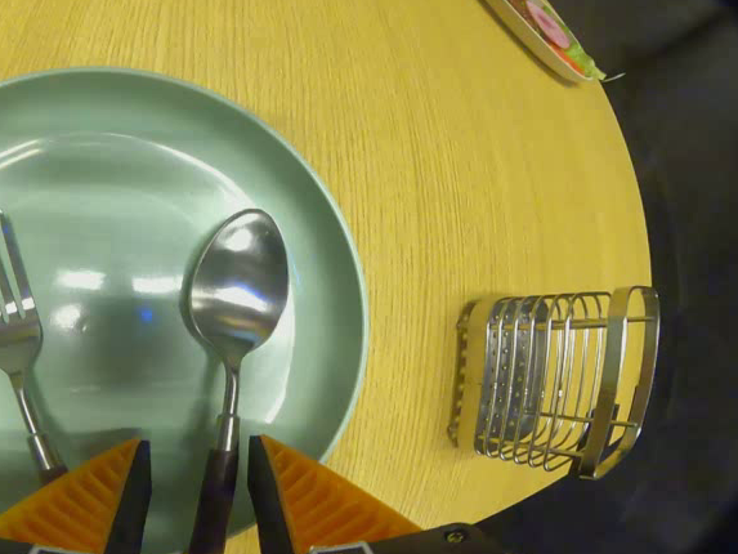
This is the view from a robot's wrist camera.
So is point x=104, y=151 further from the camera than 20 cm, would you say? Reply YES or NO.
NO
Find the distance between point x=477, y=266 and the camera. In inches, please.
About 10.0 in
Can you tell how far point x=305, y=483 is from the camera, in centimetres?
About 10.3 cm
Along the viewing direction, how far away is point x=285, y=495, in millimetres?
About 95 mm
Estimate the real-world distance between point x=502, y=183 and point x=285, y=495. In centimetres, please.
About 26.1 cm
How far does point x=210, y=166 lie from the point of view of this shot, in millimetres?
About 159 mm
